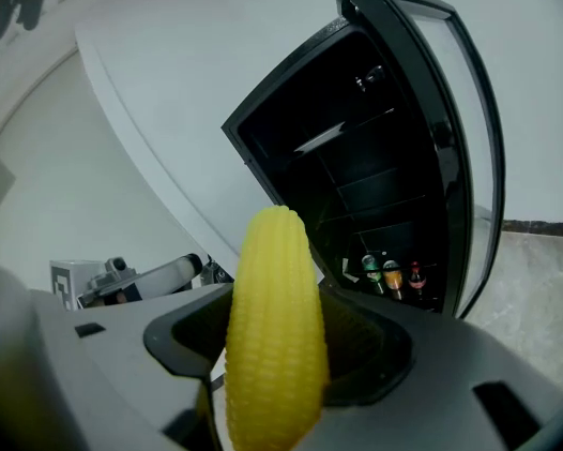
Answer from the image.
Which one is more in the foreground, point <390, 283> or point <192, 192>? Point <390, 283>
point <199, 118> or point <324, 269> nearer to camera Point <324, 269>
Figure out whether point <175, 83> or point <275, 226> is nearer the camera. Point <275, 226>
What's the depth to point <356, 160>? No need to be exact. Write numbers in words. Fifty-two centimetres
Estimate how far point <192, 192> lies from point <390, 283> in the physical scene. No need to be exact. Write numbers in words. Ninety-three centimetres
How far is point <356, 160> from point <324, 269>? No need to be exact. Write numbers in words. Forty centimetres
